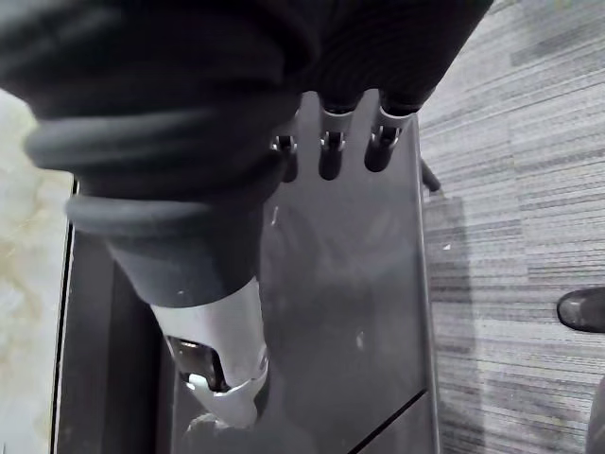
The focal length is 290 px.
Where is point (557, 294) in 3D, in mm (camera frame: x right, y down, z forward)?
(440, 94, 475)

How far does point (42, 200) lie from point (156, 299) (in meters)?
0.06

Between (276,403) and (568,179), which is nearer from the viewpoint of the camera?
(276,403)

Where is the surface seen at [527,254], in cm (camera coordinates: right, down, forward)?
(41.2, 2.9, 50.5)

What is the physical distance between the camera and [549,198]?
0.49 metres

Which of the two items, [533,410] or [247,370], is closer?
[247,370]

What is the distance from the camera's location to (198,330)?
0.07m

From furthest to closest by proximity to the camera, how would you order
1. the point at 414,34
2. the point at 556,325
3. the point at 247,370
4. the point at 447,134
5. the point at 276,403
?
the point at 447,134 > the point at 556,325 > the point at 276,403 > the point at 247,370 > the point at 414,34

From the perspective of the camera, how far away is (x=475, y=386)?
0.53 metres

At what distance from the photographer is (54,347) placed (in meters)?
0.09

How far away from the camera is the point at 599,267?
1.460 ft

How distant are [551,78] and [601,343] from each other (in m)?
0.46

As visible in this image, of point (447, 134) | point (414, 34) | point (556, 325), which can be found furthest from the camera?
point (447, 134)

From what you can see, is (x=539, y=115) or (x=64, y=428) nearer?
(x=64, y=428)

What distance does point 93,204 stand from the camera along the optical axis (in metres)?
0.05

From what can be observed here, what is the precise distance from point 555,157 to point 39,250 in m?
0.69

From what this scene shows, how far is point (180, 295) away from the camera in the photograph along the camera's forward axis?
0.06 metres

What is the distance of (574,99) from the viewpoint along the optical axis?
486mm

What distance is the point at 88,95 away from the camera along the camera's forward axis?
4.0 centimetres

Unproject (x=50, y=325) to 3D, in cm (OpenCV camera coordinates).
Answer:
(-7.5, 2.7, 8.8)

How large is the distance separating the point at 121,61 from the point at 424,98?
0.09 metres

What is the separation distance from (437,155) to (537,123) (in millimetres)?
173

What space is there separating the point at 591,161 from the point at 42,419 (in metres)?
0.71
